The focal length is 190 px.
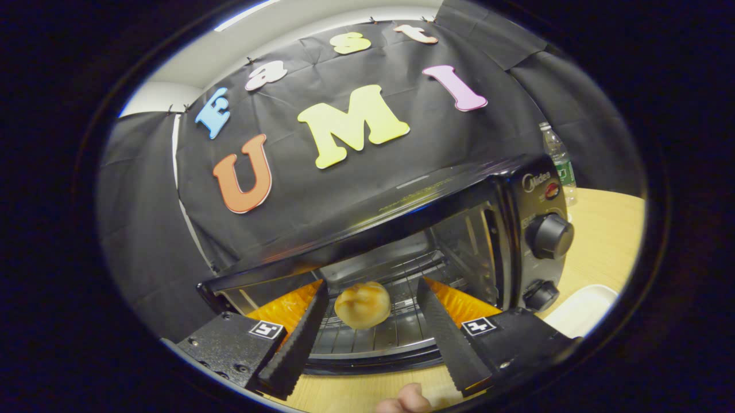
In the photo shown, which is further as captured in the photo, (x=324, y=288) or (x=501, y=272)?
(x=324, y=288)

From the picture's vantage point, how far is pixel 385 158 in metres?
0.58

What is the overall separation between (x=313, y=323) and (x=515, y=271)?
5.82 inches

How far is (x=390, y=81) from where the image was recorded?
0.56 m

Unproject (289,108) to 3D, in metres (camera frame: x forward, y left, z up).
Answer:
(0.577, 0.317, 0.453)

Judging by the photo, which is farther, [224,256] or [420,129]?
[224,256]

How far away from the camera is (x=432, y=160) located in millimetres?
566

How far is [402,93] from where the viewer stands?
0.56m

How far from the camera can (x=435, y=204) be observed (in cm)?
9.2

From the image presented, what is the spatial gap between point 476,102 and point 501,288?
2.434ft

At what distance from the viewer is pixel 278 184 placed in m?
0.60

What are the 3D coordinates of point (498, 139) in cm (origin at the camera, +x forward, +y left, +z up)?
(52.9, -50.1, 30.8)

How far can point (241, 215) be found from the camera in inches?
24.29

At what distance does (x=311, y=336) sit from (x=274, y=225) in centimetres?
61.5

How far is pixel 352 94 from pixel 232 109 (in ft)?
2.00

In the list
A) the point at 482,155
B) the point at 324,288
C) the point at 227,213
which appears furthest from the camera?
the point at 227,213

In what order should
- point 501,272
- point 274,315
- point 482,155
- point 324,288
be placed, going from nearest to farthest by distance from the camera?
1. point 274,315
2. point 501,272
3. point 324,288
4. point 482,155

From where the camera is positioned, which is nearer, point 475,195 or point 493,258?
point 475,195

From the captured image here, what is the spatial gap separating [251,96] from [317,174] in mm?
611

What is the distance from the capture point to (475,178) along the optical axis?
0.302 ft

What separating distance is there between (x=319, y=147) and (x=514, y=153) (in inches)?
29.43

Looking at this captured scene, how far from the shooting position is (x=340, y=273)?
33.5 centimetres

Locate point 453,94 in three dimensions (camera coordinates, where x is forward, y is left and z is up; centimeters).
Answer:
(51.7, -32.3, 50.1)
